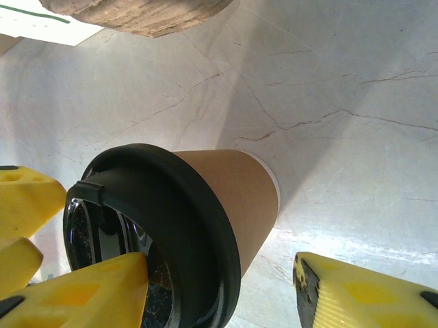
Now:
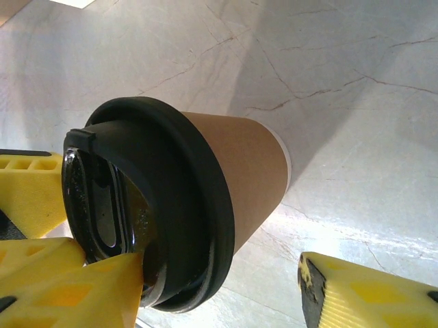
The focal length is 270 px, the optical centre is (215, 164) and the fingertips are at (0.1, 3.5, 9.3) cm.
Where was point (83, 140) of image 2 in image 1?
[92, 192]
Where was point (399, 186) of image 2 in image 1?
[379, 208]
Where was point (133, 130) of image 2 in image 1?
[138, 178]
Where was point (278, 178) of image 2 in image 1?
[270, 206]
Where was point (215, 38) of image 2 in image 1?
[203, 74]
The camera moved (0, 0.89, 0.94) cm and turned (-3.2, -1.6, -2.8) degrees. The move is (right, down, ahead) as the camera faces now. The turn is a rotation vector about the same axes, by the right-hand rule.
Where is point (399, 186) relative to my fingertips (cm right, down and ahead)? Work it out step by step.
Same point in image 1: (379, 208)
Lens distortion: small
Without the rotation = (379, 208) rotated by (3.2, 1.6, 2.8) degrees = (386, 201)
Shift in y = 201 − 186 = 15 px
Pixels from centre = 201 − 164 = 37 px
Depth = (focal length × move down − pixels from centre × move ahead) ÷ shift = (270 × 0.89 − 37 × 0.94) ÷ 15 = (240.3 − 34.78) ÷ 15 = 205.52 ÷ 15 = 13.7 cm
Right of the camera = (x − centre x) × depth ÷ focal length = (399 − 215) × 13.7 ÷ 270 = 9.3 cm
Down from the camera = (y − centre y) × depth ÷ focal length = (186 − 164) × 13.7 ÷ 270 = 1.1 cm
Offset = (right, down, depth) − fingertips = (9.3, 1.1, 13.7) − (0.1, 3.5, 9.3) = (9.2, -2.4, 4.4) cm
Would the fingertips close on that exact spot? no
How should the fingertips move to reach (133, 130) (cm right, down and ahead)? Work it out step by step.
Same point in image 1: (138, 178)
Lens distortion: small
Without the rotation = (138, 178) rotated by (3.2, 1.6, 2.8) degrees = (146, 159)
Shift in y = 159 − 130 = 29 px
Pixels from centre = 159 − 164 = -5 px
Depth = (focal length × move down − pixels from centre × move ahead) ÷ shift = (270 × 0.89 − (-5) × 0.94) ÷ 29 = (240.3 − (-4.7)) ÷ 29 = 245 ÷ 29 = 8.4 cm
Right of the camera = (x − centre x) × depth ÷ focal length = (133 − 215) × 8.4 ÷ 270 = -2.6 cm
Down from the camera = (y − centre y) × depth ÷ focal length = (130 − 164) × 8.4 ÷ 270 = -1.1 cm
Offset = (right, down, depth) − fingertips = (-2.6, -1.1, 8.4) − (0.1, 3.5, 9.3) = (-2.7, -4.6, -0.9) cm
Would the fingertips close on that exact spot? no
